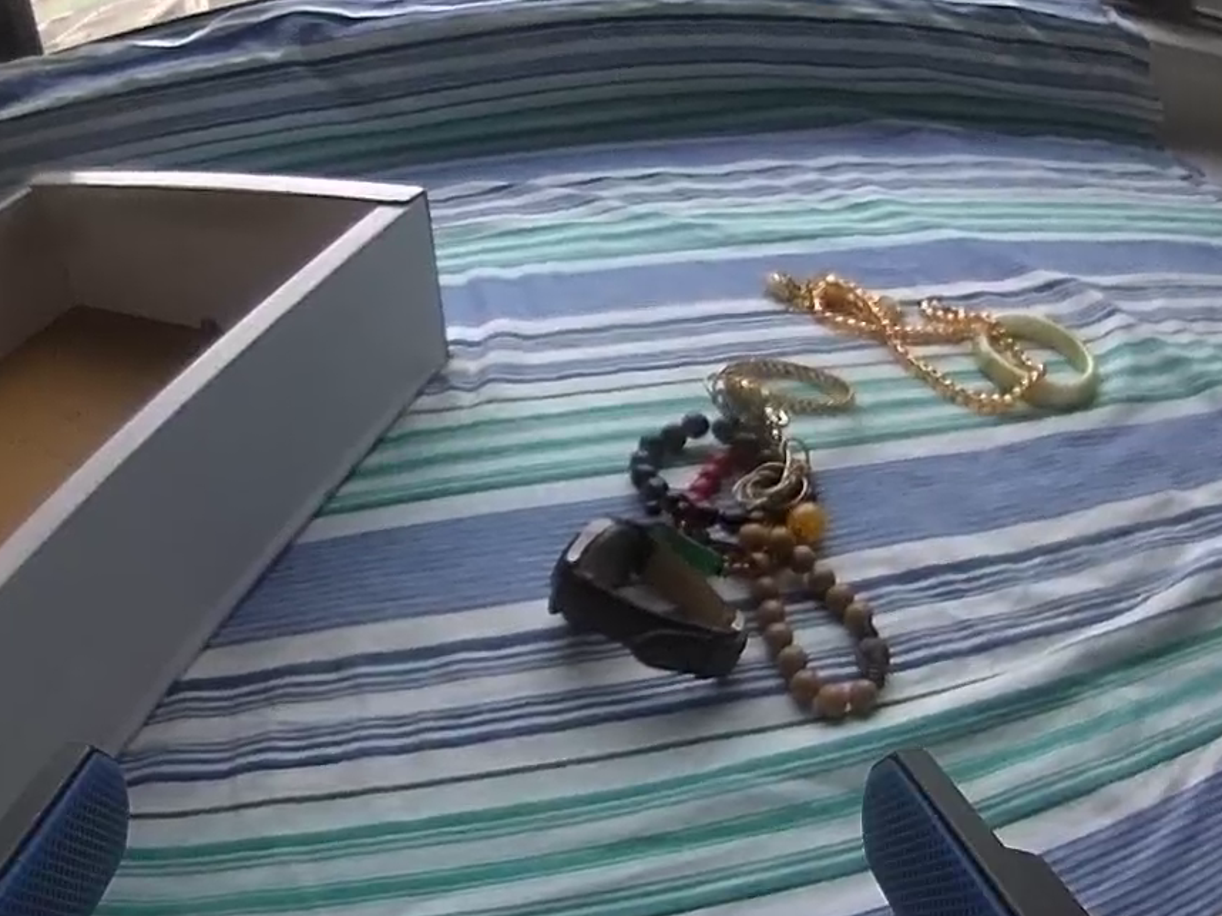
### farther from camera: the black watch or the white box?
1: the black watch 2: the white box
2

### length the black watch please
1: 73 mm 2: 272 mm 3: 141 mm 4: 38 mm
1

